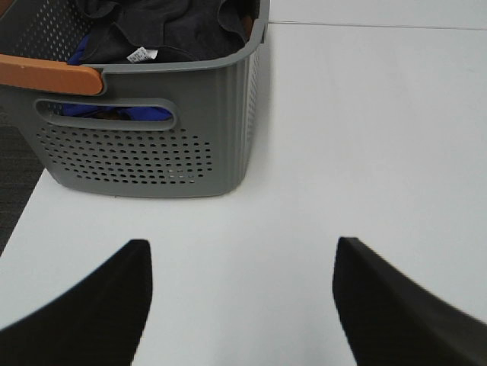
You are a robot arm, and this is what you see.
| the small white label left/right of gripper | left |
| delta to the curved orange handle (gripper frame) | left: 145 mm, then up: 34 mm, then forward: 197 mm |
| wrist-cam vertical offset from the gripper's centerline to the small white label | up: 36 mm |
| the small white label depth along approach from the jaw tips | 383 mm |
